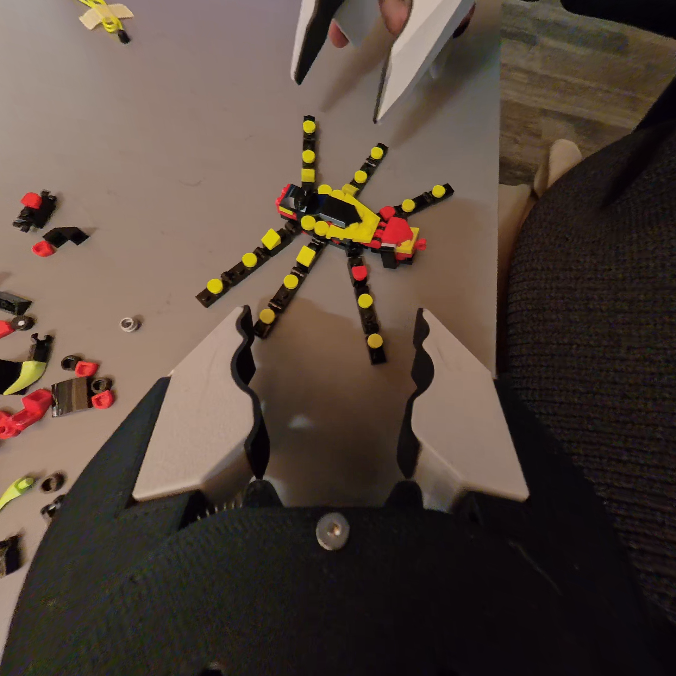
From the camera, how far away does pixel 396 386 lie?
15.7 cm

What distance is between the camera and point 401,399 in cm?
15.5

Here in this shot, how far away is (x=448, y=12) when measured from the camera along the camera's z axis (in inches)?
5.07

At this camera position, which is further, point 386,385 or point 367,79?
point 367,79

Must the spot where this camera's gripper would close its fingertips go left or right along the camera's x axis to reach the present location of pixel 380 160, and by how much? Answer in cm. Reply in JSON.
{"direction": "right", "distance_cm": 2.9}

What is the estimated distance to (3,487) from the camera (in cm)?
12.7

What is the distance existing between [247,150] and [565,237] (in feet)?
0.70

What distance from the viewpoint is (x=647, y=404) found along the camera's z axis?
12.5 cm

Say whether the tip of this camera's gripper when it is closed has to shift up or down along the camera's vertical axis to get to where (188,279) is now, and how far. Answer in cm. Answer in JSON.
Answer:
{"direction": "up", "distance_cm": 1.9}

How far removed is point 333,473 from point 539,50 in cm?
218.1

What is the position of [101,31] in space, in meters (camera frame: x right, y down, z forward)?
(-0.174, -0.225, 0.208)

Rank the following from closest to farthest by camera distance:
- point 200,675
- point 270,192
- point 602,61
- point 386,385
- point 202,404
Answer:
point 200,675 → point 202,404 → point 386,385 → point 270,192 → point 602,61

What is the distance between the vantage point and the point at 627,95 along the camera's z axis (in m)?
1.35

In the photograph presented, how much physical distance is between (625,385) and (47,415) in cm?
27.3

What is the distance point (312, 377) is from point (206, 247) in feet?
0.33

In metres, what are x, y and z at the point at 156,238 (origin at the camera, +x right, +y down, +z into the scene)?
(-0.107, -0.059, 0.168)

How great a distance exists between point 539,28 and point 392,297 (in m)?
2.24

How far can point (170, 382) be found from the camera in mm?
87

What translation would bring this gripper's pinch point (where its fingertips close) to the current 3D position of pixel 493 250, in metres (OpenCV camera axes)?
(0.103, -0.043, 0.035)

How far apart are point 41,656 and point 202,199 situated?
196 mm

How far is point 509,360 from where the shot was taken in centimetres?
16.8

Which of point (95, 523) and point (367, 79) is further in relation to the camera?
point (367, 79)

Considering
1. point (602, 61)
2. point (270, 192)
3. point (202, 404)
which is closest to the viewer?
point (202, 404)

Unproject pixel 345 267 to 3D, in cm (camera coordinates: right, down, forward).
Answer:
(0.5, -4.3, 17.5)

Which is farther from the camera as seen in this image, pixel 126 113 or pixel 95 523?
pixel 126 113

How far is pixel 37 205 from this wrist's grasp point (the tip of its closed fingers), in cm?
17.6

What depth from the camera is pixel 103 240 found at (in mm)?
164
